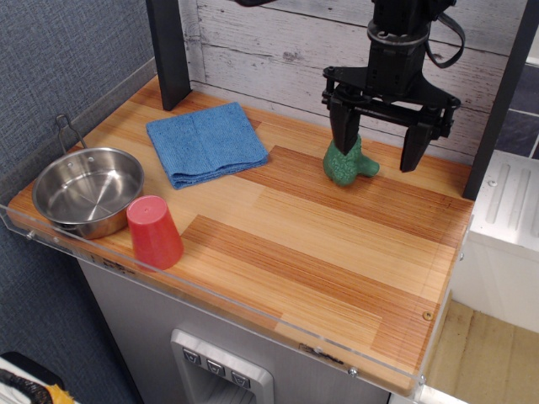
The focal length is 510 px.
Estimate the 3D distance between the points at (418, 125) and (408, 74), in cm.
3.8
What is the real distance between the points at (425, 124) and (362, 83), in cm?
5.5
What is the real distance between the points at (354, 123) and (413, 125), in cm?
6.1
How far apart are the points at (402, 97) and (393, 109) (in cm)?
2.1
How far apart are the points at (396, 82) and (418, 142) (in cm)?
4.8
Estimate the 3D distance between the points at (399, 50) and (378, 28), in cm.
2.0
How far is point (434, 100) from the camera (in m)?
0.36
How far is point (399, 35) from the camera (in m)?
0.33
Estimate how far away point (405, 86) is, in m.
0.36
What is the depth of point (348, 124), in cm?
40.3
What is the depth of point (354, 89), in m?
0.40
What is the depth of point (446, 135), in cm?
37.0
